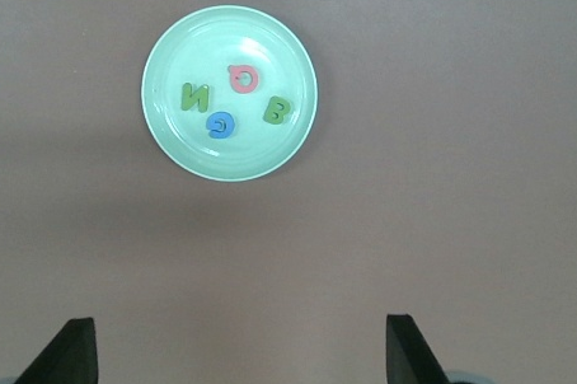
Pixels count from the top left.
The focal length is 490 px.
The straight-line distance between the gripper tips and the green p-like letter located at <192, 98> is 43.5 cm.
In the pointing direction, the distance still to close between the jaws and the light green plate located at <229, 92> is 42.2 cm.
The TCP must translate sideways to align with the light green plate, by 3.7 cm left.
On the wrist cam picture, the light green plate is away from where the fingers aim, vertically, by 7.4 cm up.
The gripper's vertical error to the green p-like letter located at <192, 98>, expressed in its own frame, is 6.6 cm up.
